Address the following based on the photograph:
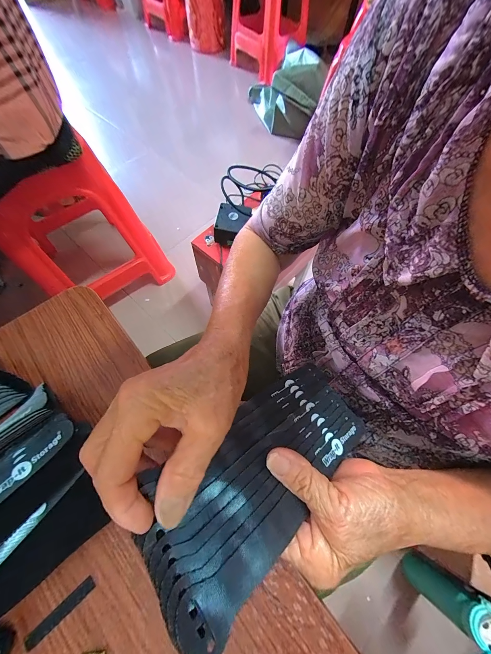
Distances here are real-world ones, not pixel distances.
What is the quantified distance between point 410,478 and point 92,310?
1.180ft

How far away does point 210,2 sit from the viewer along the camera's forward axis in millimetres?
1581

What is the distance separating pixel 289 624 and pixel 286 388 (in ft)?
0.584

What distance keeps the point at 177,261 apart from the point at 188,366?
0.890m

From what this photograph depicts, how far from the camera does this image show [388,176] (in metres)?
0.172

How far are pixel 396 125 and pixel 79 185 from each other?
686 millimetres

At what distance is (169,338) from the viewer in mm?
920

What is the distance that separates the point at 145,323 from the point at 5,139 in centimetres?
55.5

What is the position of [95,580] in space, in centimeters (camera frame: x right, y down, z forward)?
(-12.1, 20.5, 19.7)

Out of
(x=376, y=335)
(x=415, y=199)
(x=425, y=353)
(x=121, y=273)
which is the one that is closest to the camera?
(x=415, y=199)

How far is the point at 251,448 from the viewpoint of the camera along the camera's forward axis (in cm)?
18.8

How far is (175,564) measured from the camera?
13.5 centimetres

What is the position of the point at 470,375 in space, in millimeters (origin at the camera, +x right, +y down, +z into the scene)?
(161, 35, 175)

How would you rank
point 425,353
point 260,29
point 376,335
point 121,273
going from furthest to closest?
point 260,29 → point 121,273 → point 376,335 → point 425,353

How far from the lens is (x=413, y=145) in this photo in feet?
0.480

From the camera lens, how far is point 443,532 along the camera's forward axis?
16.2cm

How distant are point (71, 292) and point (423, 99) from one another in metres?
0.366

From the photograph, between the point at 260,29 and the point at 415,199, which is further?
the point at 260,29

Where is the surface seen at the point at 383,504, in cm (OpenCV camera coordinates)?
(8.9, 11.4, 15.6)

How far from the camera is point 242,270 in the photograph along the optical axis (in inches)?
10.13

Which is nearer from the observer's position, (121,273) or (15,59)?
(15,59)

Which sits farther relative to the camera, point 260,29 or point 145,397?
point 260,29

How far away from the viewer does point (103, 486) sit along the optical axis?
126mm
